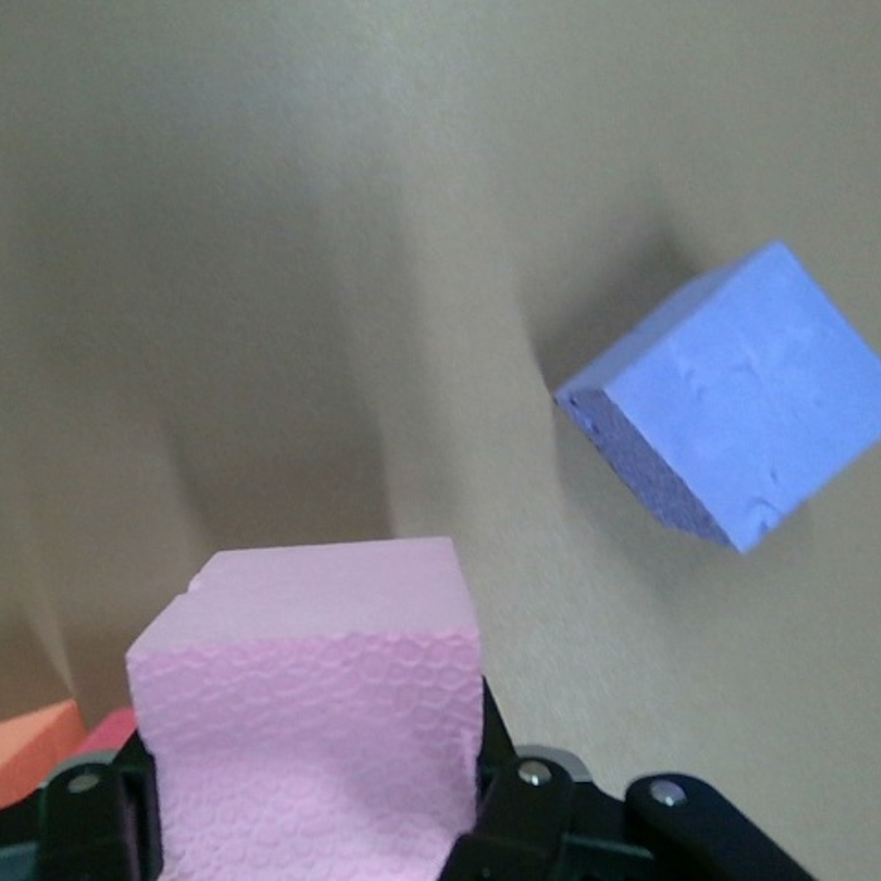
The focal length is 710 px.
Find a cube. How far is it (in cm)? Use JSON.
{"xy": [746, 393], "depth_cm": 19.1}
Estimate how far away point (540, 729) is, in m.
0.256
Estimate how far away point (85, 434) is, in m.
0.258
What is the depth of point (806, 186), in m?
0.248
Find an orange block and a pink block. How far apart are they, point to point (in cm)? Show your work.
Orange block: pixel (8, 757), depth ≈ 22.0 cm
Pink block: pixel (309, 683), depth ≈ 11.6 cm
Gap in the image plane ≈ 12.0 cm
Depth gap = 22.0 - 11.6 = 10.4 cm
Total distance = √(gap in the image plane² + depth gap²) = √(12.0² + 10.4²) = 15.9 cm
